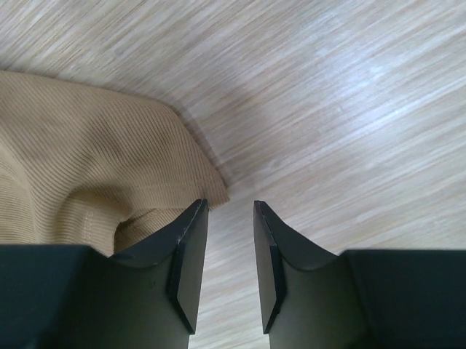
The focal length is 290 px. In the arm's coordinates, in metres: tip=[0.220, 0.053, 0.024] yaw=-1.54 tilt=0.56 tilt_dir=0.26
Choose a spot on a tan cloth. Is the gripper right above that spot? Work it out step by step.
Tan cloth: at (95, 159)
Where the gripper would land: (232, 197)
Error right in the picture ≈ -0.067 m
Error up in the picture ≈ 0.025 m
Picture right, in the arm's axes = (cos(yaw), sin(yaw)) = (cos(-1.54), sin(-1.54)) = (0.031, -1.000)
Picture up, in the arm's axes = (-sin(yaw), cos(yaw)) = (1.000, 0.031)
Move = error right × picture right + error up × picture up = -0.067 × (0.031, -1.000) + 0.025 × (1.000, 0.031) = (0.023, 0.068) m
New position = tip + move = (0.220, 0.053) + (0.023, 0.068) = (0.243, 0.121) m
Distance to move = √(0.023² + 0.068²) = 0.072 m
Lined up (within 0.02 m)? 0.072 ≥ 0.02, so no
